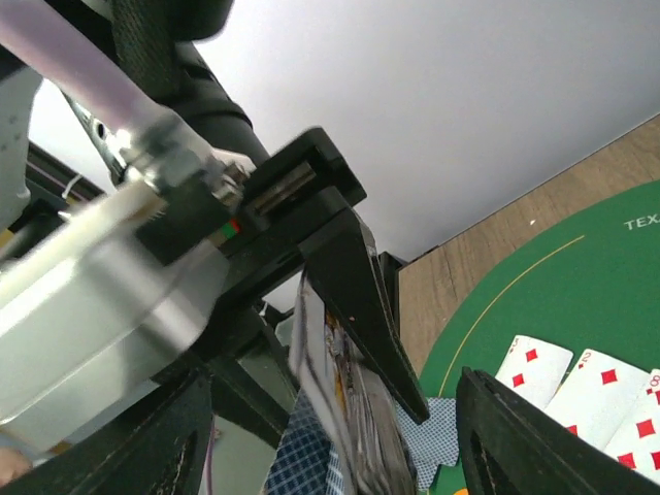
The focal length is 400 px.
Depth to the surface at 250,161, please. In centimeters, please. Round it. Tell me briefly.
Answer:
Around 14 cm.
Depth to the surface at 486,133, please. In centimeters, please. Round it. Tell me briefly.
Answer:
Around 54 cm.
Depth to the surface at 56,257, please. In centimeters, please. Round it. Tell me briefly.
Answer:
Around 7 cm.
